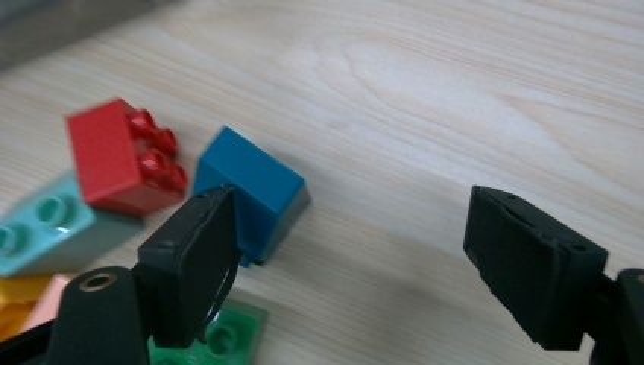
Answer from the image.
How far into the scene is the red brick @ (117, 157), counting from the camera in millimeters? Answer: around 104mm
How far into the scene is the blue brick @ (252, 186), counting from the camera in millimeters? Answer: around 92mm
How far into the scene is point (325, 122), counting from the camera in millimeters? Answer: around 137mm
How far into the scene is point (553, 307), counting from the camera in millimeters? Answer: around 61mm
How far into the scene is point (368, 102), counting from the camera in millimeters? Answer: around 139mm
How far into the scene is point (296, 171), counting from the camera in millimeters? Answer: around 133mm
